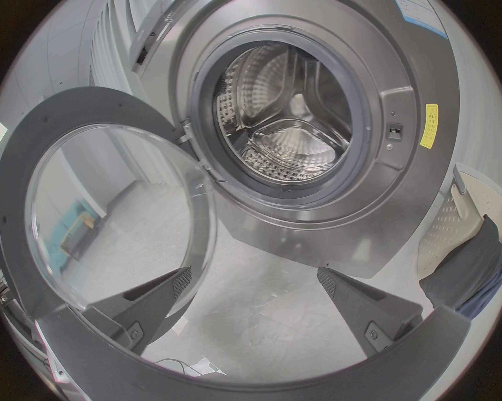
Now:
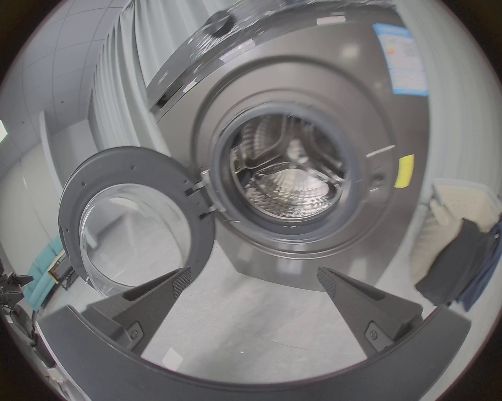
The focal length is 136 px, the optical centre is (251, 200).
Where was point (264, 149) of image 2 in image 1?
[264, 105]
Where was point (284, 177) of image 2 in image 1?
[285, 137]
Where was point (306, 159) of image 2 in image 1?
[310, 117]
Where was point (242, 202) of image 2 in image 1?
[231, 160]
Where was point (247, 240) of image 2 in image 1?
[236, 203]
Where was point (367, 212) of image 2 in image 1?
[380, 176]
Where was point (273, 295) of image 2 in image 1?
[268, 265]
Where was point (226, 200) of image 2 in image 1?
[212, 156]
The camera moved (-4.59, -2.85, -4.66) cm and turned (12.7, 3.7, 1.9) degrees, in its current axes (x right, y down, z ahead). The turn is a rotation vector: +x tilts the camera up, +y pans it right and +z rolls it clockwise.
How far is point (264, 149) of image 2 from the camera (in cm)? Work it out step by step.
Match in image 1: (264, 105)
Lens distortion: too large to triangulate
Depth: about 54.7 cm
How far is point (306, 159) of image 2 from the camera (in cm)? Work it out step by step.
Match in image 1: (310, 117)
Lens distortion: too large to triangulate
Depth: about 47.9 cm
